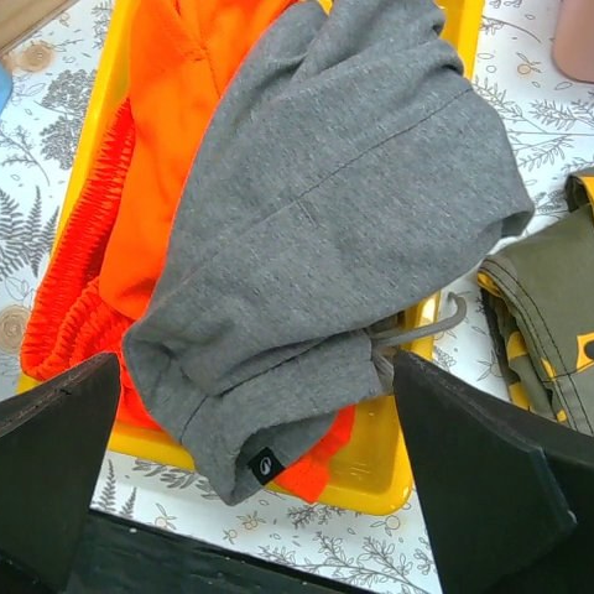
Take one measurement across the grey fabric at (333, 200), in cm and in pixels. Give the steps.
Actual size ≈ 24.6 cm
Endpoints: (150, 412), (457, 57)
Size in pixels = √((457 - 150)² + (412 - 57)²) = 469 px
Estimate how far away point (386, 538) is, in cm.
31.7
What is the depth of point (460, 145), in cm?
21.4
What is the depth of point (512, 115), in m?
0.344
